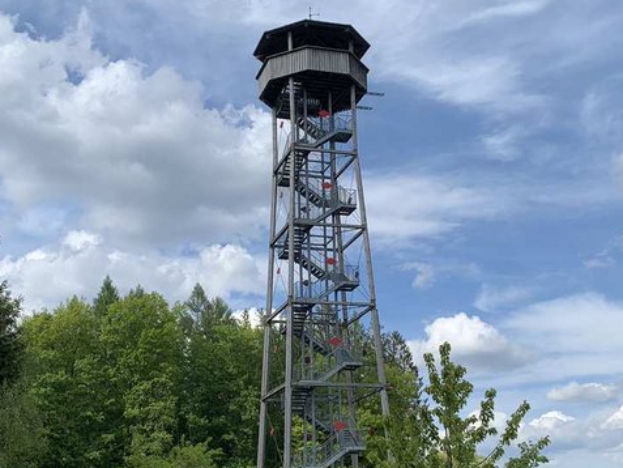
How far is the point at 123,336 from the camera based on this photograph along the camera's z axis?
61374 mm

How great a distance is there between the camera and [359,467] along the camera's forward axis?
42.2m

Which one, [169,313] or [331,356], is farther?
[169,313]

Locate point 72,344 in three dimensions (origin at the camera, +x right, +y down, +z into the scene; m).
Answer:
(-15.64, 7.23, 63.02)

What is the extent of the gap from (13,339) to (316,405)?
13604 millimetres

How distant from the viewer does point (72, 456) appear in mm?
57151

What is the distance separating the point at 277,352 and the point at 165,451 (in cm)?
1100

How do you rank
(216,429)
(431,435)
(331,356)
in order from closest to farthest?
(431,435)
(331,356)
(216,429)

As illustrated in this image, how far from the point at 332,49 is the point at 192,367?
29.0 metres

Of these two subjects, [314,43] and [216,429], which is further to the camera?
[216,429]

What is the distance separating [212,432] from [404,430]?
51.8 metres

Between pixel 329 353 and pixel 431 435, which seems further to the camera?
pixel 329 353

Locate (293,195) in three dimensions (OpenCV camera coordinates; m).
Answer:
(-0.81, -1.65, 42.76)

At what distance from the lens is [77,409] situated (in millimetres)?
58821

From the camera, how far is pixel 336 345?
41.9 m

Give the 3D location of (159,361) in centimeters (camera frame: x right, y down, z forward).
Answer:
(-969, 816, 6172)

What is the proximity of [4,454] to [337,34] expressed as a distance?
24588 millimetres

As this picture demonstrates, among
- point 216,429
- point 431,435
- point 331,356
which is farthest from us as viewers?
point 216,429

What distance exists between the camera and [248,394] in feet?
209

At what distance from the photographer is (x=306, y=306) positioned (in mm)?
42648

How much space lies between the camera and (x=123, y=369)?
5960 centimetres

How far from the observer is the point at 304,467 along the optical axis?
39.7 metres

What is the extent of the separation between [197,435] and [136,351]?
298 inches
